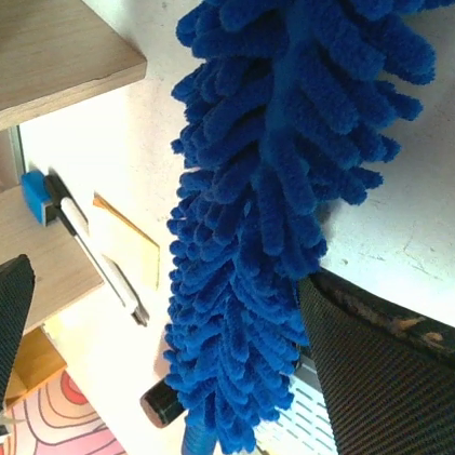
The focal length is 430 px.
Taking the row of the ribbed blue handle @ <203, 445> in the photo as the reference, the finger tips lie above it.
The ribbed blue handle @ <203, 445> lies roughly 19 cm from the fingertips.
